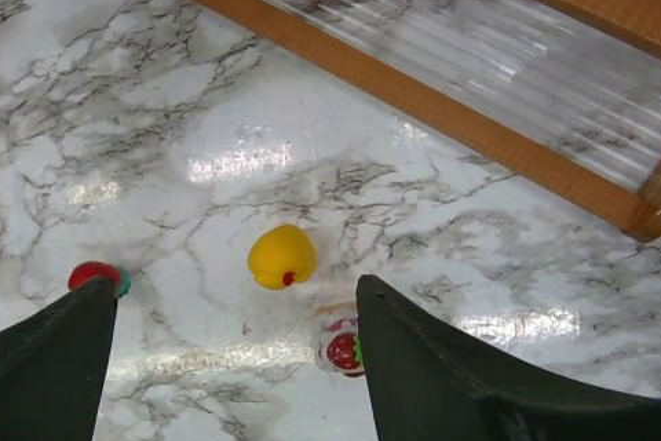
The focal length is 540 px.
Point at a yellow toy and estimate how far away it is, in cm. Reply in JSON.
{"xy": [284, 255], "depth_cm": 33.0}
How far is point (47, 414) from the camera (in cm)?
10.1
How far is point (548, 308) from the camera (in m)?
0.341
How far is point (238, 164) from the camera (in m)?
0.388
